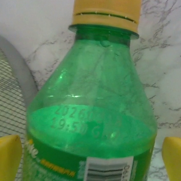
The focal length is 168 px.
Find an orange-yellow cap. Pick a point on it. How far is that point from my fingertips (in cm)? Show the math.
Where the fingertips would meet: pixel (92, 144), depth ≈ 9.3 cm
Orange-yellow cap: pixel (107, 3), depth ≈ 6.4 cm
Ahead = object depth - fingertip depth = 6.4 - 9.3 = -2.9 cm
Right of the fingertips ≈ 0.6 cm
Down from the fingertips ≈ -6.5 cm
Distance = √(ahead² + right² + down²) = √((-2.9)² + 0.6² + (-6.5)²) = 7.1 cm
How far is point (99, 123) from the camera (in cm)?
5.7
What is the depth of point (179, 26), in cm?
9.0
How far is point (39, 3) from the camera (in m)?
0.143
